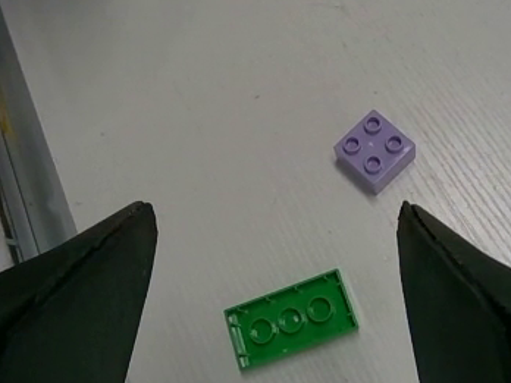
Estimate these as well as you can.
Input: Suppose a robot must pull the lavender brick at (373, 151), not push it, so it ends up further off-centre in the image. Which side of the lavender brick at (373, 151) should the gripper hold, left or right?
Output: right
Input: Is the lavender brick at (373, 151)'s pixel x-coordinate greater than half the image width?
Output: yes
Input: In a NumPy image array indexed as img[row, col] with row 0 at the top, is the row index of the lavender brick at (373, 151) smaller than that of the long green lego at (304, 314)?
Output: yes
